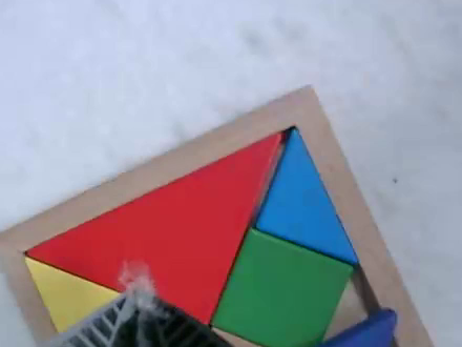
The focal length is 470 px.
Query: Would the green square seen at (284, 290) go between two walls 2 cm apart? True or false?
Result: false
Query: I'd like the distance from the camera to the red triangle seen at (183, 228). Answer in cm. A rough figure will do.
Result: 16
Query: Length of the straight line joining the red triangle seen at (183, 228) and the yellow triangle seen at (70, 297) (cm)? A rough figure will do.
Result: 5
